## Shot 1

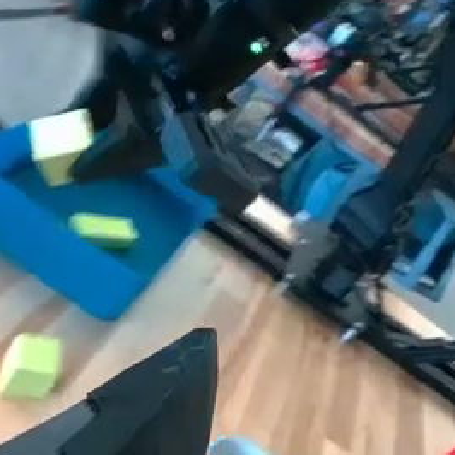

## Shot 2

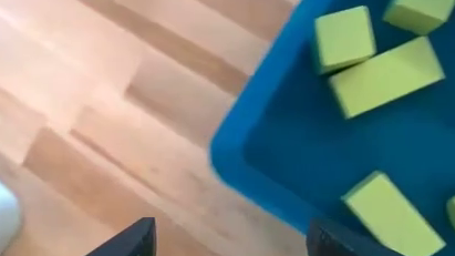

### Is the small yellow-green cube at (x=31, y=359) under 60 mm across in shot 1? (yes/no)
yes

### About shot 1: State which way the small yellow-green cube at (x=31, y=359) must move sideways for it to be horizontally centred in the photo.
right

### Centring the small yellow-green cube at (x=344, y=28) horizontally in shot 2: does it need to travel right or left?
left

